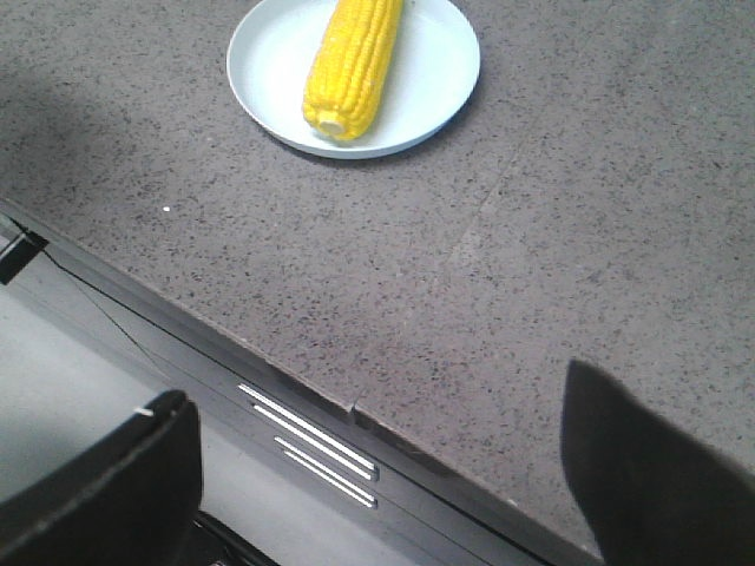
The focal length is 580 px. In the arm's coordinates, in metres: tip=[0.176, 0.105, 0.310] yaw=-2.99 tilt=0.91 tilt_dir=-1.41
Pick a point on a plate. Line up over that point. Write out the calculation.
Plate: at (274, 46)
Going straight down, the gripper lands at: (394, 546)
Error right in the image ≈ -0.082 m
Error up in the image ≈ 0.351 m
Image right, in the arm's axes = (cos(yaw), sin(yaw)) = (cos(-2.99), sin(-2.99)) = (-0.989, -0.151)
Image up, in the arm's axes = (-sin(yaw), cos(yaw)) = (0.151, -0.989)
Move = error right * image right + error up * image up = -0.082 * (-0.989, -0.151) + 0.351 * (0.151, -0.989) = (0.134, -0.335) m
Target = tip + move = (0.176, 0.105) + (0.134, -0.335) = (0.310, -0.230) m
Distance to move = sqrt(0.134^2 + (-0.335)^2) = 0.361 m
Lined up to begin with (within 0.02 m)? 0.361 >= 0.02, so no
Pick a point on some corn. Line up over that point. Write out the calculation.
Corn: at (352, 61)
Going straight down, the gripper lands at: (394, 546)
Error right in the image ≈ -0.018 m
Error up in the image ≈ 0.283 m
Image right, in the arm's axes = (cos(yaw), sin(yaw)) = (cos(-2.99), sin(-2.99)) = (-0.989, -0.151)
Image up, in the arm's axes = (-sin(yaw), cos(yaw)) = (0.151, -0.989)
Move = error right * image right + error up * image up = -0.018 * (-0.989, -0.151) + 0.283 * (0.151, -0.989) = (0.061, -0.277) m
Target = tip + move = (0.176, 0.105) + (0.061, -0.277) = (0.237, -0.172) m
Distance to move = sqrt(0.061^2 + (-0.277)^2) = 0.284 m
Lined up to begin with (within 0.02 m)? 0.284 >= 0.02, so no
